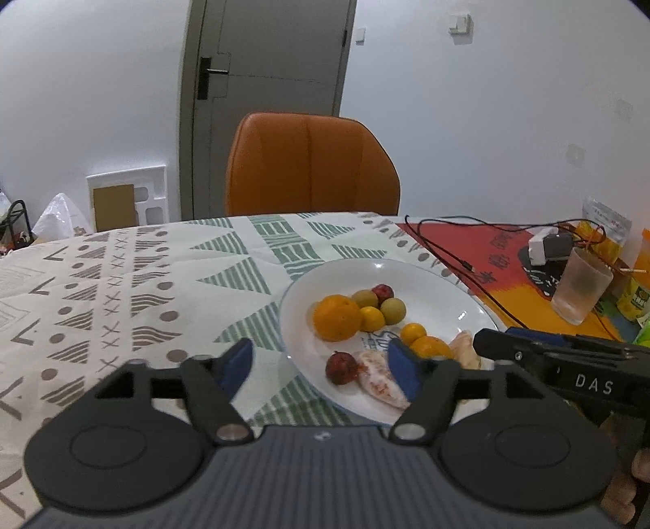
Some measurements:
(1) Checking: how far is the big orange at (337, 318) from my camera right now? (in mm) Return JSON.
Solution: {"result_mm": 254}
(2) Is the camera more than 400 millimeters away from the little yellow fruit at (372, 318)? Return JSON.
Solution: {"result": false}
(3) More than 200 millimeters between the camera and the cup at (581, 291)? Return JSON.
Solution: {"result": true}
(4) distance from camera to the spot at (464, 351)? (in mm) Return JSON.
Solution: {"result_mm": 237}
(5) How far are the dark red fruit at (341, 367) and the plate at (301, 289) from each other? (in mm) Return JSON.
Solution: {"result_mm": 87}
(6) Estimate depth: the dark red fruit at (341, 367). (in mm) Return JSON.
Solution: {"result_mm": 222}
